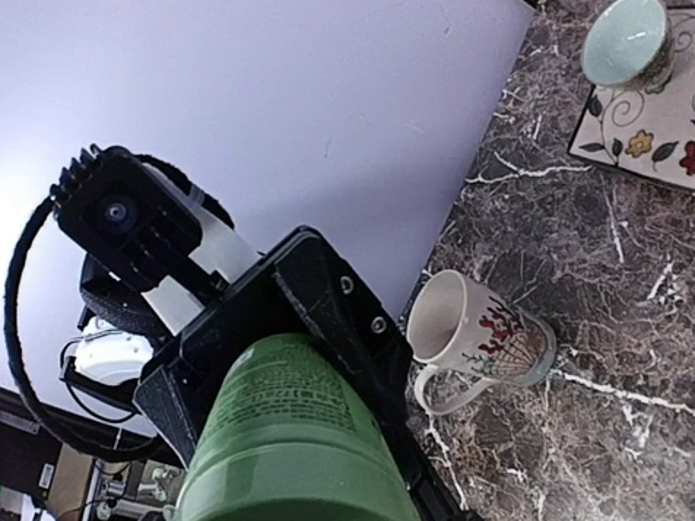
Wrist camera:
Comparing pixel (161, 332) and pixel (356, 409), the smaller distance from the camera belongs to pixel (356, 409).
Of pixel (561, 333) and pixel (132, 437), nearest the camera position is pixel (561, 333).
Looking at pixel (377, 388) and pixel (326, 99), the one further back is pixel (326, 99).
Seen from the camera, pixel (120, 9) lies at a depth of 620 millimetres.
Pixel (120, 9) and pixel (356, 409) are 731 millimetres apart.
